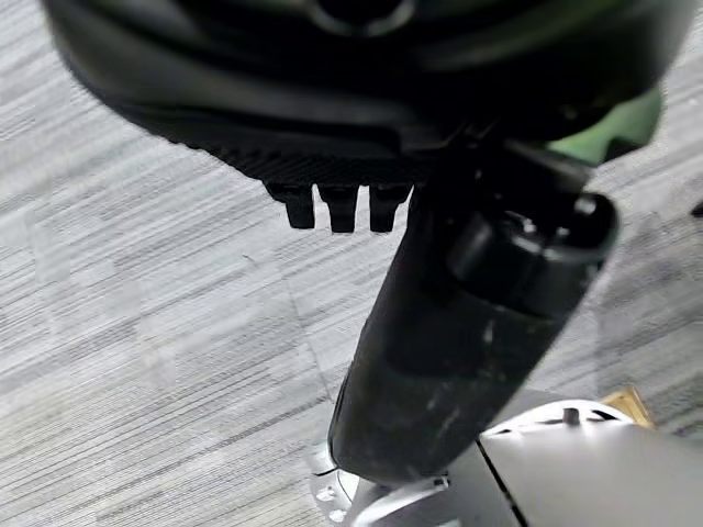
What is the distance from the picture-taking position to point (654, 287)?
1.796 ft

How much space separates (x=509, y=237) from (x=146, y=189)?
32.65 inches

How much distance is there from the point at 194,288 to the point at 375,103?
694 millimetres

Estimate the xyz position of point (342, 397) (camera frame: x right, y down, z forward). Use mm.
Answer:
(-9, 42, 114)

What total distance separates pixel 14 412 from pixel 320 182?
95.0 centimetres

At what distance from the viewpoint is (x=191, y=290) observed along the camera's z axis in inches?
25.72

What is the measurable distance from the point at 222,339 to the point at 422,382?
2.067 ft

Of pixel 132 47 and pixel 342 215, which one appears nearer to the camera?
pixel 132 47

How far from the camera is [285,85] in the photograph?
0.05m

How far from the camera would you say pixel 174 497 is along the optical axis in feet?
1.94

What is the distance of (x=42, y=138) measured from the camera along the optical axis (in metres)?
0.76

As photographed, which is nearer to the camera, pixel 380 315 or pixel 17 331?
pixel 380 315

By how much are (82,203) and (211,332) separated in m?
0.42

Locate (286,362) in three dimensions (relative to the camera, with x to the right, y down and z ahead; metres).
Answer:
(-0.148, 0.157, 0.604)

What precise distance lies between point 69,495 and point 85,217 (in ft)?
1.80

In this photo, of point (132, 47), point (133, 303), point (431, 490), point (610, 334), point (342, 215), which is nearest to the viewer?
point (132, 47)

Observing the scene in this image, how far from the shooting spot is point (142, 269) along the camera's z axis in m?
0.68

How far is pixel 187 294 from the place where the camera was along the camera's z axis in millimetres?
654

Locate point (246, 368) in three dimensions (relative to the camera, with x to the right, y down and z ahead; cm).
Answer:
(-22.3, 16.9, 61.4)

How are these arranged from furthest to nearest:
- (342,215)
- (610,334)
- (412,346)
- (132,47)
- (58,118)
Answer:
(58,118), (610,334), (342,215), (412,346), (132,47)

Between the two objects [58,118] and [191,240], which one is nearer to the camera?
[191,240]

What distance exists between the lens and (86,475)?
0.62m

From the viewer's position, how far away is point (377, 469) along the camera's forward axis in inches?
4.34
